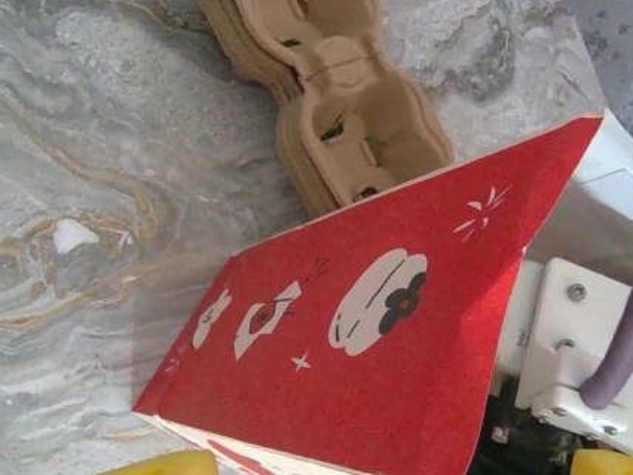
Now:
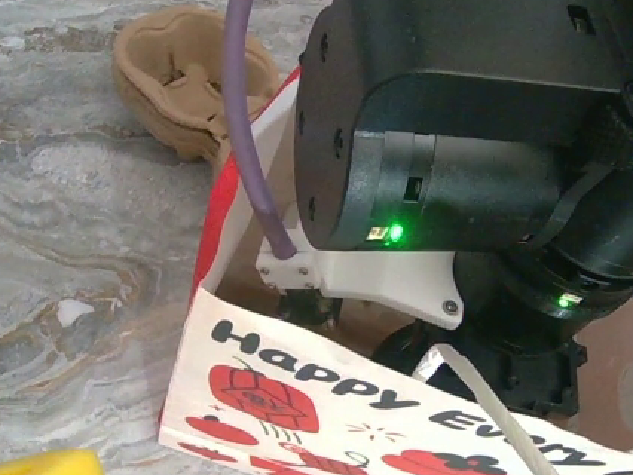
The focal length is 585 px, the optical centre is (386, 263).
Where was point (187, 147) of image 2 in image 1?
[256, 73]
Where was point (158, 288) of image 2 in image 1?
[177, 231]
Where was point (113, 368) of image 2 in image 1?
[108, 318]
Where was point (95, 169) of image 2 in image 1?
[133, 59]
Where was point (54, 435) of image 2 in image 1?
[24, 387]
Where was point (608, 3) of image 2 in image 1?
moved
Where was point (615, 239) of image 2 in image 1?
moved
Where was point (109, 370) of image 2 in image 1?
[102, 319]
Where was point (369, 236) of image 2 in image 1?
moved
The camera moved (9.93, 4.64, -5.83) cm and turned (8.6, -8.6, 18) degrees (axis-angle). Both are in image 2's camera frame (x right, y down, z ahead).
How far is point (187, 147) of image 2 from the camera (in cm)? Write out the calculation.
Same point in image 1: (256, 73)
Lens distortion: small
Without the rotation = (256, 73) rotated by (-8.6, 8.6, -18) degrees = (311, 201)
Shift in x = 311 - 187 = 124 px
Pixels from centre = 311 - 386 = -75 px
Depth = (focal length · move right - pixels from centre · move ahead) / shift = (585 · 9.93 - (-75) · (-5.83)) / 124 = (5809.05 - 437.25) / 124 = 5371.8 / 124 = 43.3 cm
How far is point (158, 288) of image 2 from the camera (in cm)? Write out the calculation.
Same point in image 1: (177, 231)
Lens distortion: small
Without the rotation = (177, 231) rotated by (-8.6, 8.6, -18) degrees = (283, 368)
Shift in x = 283 - 158 = 125 px
Pixels from centre = 283 - 386 = -103 px
Depth = (focal length · move right - pixels from centre · move ahead) / shift = (585 · 9.93 - (-103) · (-5.83)) / 125 = (5809.05 - 600.49) / 125 = 5208.56 / 125 = 41.7 cm
